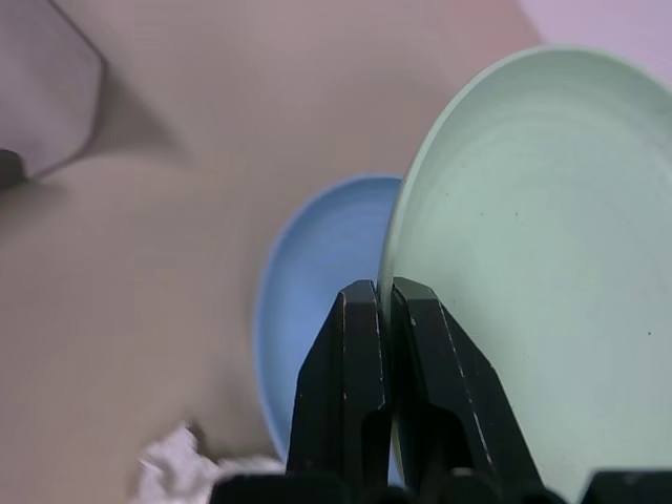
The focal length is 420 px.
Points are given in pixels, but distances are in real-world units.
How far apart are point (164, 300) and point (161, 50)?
141mm

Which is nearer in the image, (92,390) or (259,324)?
(92,390)

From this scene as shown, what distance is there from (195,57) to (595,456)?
26.4 centimetres

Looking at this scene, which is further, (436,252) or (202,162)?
(202,162)

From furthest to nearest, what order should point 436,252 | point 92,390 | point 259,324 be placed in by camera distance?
point 259,324, point 92,390, point 436,252

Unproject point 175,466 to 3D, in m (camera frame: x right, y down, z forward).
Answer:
(-0.062, 0.085, 0.163)

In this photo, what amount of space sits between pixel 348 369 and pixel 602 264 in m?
0.128

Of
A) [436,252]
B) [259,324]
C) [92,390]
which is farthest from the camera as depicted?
[259,324]

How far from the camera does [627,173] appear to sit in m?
0.160

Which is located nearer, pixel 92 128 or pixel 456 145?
pixel 456 145

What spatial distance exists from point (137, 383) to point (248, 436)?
0.171 ft

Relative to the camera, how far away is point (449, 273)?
0.408 feet

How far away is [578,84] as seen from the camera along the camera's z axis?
14.4 cm

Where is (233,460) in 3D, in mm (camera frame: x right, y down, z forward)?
(-42, 88, 175)

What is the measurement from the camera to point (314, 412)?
0.204 ft

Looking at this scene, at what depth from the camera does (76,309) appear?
0.165 metres

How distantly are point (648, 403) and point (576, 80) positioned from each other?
4.62 inches

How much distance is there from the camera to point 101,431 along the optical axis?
156mm

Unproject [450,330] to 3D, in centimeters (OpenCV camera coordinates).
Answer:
(2.2, 1.4, 7.6)

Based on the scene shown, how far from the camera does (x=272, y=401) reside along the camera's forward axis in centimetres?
18.3

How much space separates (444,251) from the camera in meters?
0.125

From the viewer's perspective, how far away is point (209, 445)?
0.173m
